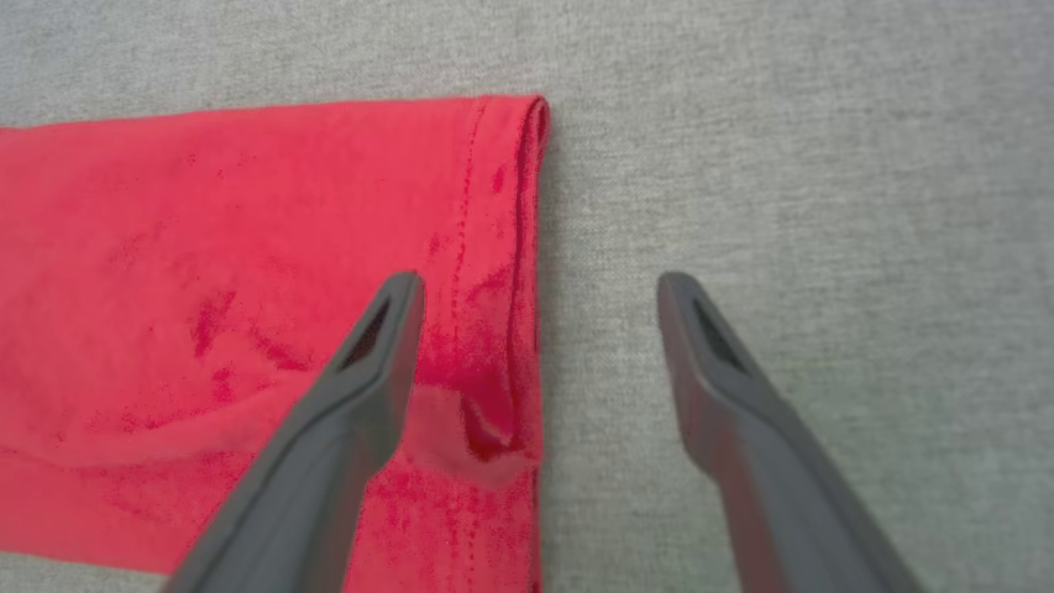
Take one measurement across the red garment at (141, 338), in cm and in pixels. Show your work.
Actual size ≈ 12.9 cm
Opposite edges: (138, 569), (145, 119)
Size in the image = √((145 - 138)² + (569 - 119)²) = 450 px
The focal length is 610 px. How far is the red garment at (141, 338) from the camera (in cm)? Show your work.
Distance from the camera = focal length · actual size / size in the image = 610 · 12.9 / 450 = 17.5 cm
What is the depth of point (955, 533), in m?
0.117
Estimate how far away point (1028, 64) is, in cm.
13.5
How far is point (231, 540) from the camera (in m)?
0.063
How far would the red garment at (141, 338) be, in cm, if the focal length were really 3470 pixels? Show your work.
Distance from the camera = focal length · actual size / size in the image = 3470 · 12.9 / 450 = 99.5 cm
